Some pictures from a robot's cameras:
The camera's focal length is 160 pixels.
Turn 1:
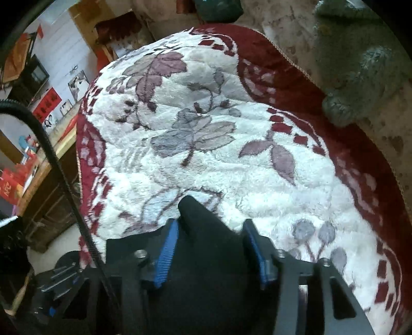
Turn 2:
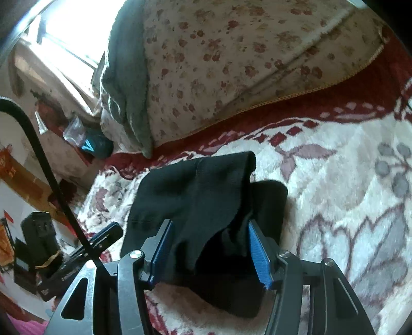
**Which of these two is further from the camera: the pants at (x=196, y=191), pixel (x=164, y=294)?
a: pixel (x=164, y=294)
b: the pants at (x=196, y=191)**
a

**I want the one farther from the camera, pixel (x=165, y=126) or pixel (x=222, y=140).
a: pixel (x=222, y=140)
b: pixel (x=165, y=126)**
b

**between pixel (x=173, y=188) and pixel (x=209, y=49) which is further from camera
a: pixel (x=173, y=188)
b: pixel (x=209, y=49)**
b

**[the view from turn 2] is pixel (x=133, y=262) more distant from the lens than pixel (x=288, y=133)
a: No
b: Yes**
a

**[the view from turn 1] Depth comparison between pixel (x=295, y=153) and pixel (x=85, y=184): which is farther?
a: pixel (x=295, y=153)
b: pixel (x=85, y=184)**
b

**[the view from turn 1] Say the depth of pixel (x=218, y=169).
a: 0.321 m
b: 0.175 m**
b

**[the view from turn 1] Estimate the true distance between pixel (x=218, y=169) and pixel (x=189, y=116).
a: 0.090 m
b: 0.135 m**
b

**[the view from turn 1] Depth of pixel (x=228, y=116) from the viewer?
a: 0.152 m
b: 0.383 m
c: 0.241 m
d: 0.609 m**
c

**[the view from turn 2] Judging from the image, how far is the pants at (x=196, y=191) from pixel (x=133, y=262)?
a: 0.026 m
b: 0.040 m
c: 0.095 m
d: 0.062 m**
c

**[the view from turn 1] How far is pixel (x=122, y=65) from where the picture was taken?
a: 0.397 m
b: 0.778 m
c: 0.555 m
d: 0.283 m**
d

